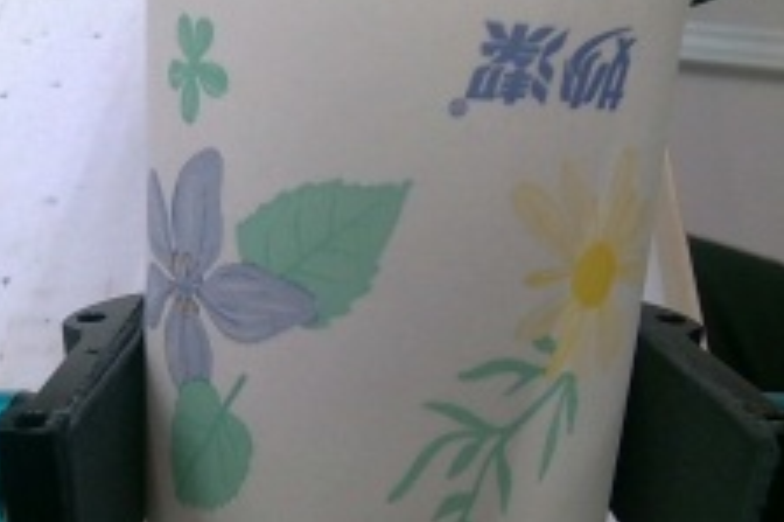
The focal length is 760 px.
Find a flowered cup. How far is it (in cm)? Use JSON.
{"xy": [411, 71], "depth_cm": 6.2}
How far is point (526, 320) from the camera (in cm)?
7.0
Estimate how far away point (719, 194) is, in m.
0.946
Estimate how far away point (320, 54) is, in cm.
6.3
